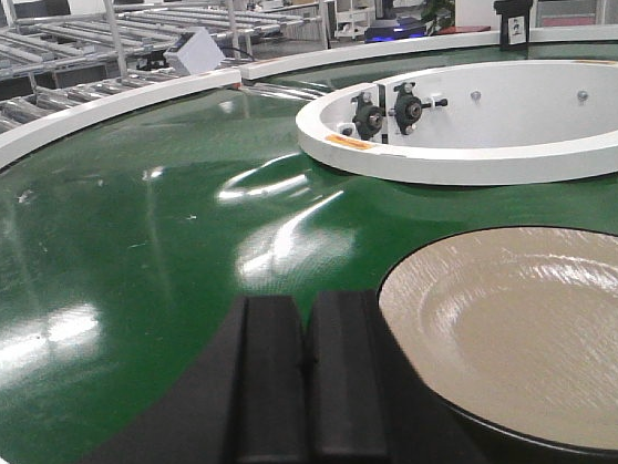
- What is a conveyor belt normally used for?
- Moving items along
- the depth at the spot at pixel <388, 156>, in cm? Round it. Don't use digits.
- Sixty-four centimetres
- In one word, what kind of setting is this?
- Factory
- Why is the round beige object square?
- It isn't square; it's rounded.
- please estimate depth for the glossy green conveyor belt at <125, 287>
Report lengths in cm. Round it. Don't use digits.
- Forty-nine centimetres
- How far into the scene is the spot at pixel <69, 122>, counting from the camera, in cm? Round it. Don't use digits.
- One hundred six centimetres
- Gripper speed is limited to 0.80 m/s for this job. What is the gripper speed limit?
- The gripper speed limit is 0.80 m/s.
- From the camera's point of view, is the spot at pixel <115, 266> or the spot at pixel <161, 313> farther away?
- The spot at pixel <115, 266>
